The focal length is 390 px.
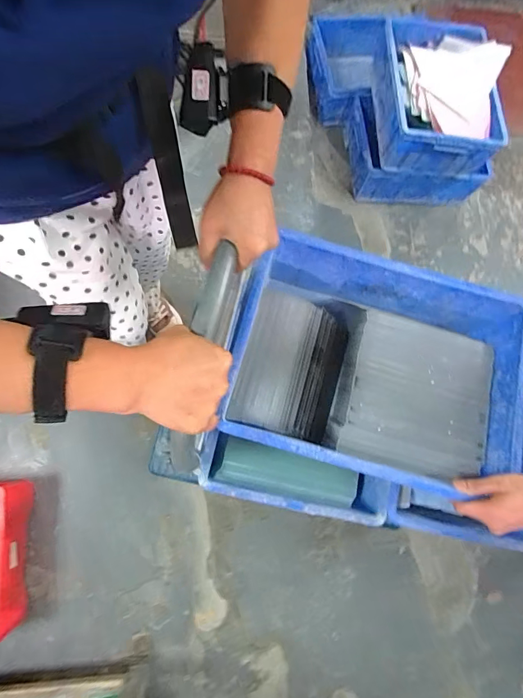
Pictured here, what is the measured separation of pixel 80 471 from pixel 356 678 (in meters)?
0.937

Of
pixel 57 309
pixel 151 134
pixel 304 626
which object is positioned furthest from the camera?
pixel 304 626

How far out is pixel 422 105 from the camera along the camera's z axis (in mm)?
1210

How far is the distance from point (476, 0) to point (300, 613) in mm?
2410

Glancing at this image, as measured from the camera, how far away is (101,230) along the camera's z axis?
1.772ft

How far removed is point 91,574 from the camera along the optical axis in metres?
0.972

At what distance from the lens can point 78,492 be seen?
1.023 metres

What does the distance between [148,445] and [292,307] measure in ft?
2.199

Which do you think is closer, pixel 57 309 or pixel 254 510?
pixel 57 309

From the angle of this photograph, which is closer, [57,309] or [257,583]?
[57,309]

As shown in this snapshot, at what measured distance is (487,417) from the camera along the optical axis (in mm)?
658

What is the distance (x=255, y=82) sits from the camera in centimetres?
35.4

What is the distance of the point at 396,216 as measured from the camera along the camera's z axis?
1.464 metres

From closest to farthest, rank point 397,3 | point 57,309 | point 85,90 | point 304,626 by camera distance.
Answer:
point 85,90
point 57,309
point 304,626
point 397,3

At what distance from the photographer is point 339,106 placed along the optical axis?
149.4 centimetres

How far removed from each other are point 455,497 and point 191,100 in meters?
0.605

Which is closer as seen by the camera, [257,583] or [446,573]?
[257,583]

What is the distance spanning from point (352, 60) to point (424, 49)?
11.70 inches

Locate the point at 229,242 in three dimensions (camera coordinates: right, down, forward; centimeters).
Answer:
(-3.2, -10.6, 38.8)

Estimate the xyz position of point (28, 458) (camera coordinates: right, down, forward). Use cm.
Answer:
(-63.7, 30.0, 104.7)

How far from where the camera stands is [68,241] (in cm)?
49.9

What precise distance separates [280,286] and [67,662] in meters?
1.038

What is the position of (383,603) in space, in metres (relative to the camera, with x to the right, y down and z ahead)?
(0.354, 0.738, 1.108)
